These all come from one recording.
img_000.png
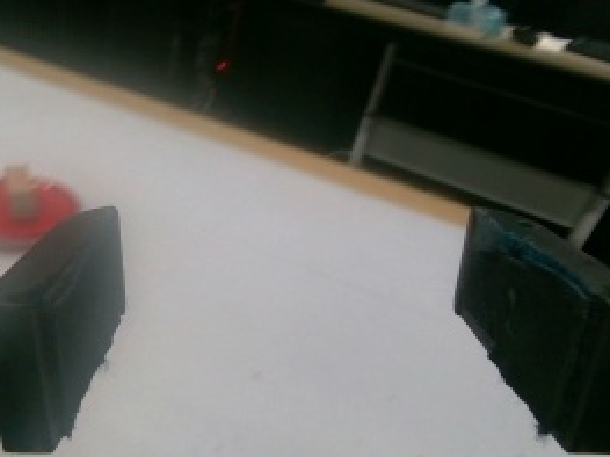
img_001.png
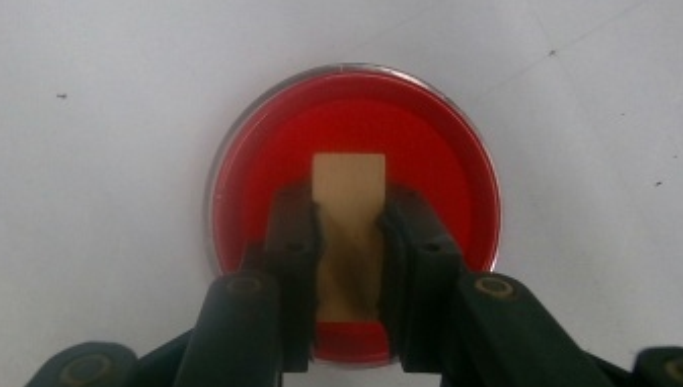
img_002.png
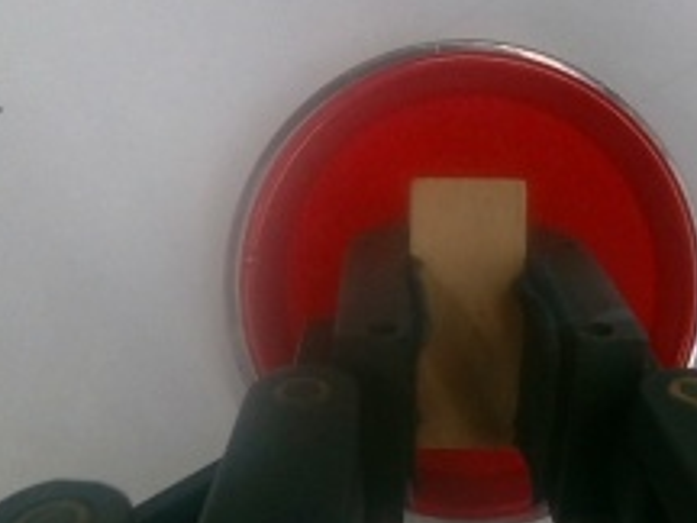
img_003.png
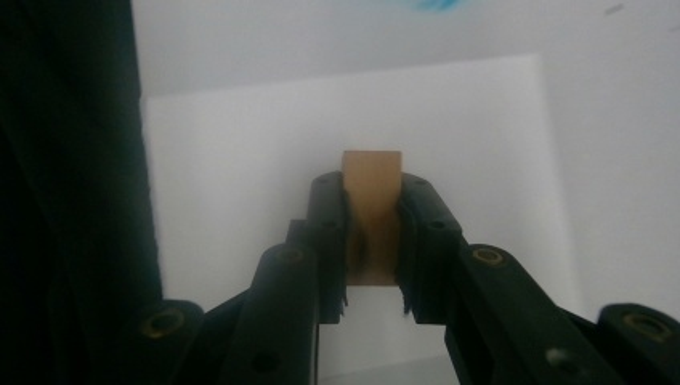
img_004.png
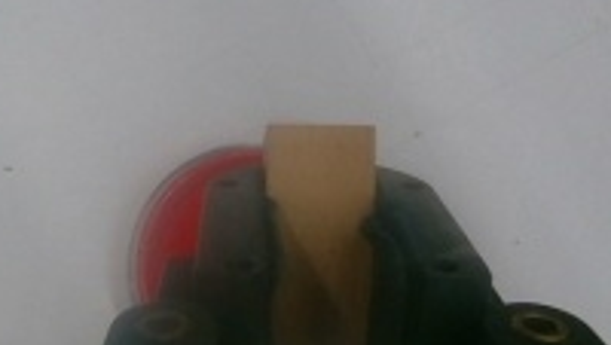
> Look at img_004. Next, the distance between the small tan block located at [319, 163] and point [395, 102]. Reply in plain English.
~0.160 meters
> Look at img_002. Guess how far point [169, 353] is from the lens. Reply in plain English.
Maybe 0.126 meters.
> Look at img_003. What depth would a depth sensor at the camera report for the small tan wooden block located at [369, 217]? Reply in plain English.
I'd estimate 0.093 meters.
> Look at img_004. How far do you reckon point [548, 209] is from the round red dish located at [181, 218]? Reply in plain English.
Roughly 0.137 meters.
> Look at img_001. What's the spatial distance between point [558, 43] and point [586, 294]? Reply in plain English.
Roughly 0.078 meters in a straight line.
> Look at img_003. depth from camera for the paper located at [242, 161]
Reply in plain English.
0.124 meters or so.
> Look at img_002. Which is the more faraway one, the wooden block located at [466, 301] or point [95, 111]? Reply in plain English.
point [95, 111]
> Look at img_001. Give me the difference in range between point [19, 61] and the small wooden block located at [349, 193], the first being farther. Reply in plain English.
I'd say 0.021 meters.
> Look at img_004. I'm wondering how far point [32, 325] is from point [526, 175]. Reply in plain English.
Roughly 0.183 meters.
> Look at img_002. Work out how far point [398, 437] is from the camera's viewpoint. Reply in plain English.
Maybe 0.077 meters.
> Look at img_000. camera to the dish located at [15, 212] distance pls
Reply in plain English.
The camera is 0.296 meters from the dish located at [15, 212].
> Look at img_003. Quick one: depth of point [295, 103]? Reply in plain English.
About 0.127 meters from the camera.
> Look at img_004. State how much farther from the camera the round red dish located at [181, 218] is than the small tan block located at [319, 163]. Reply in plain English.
About 0.112 meters further away.
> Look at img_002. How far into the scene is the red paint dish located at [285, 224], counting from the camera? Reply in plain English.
Close to 0.114 meters.
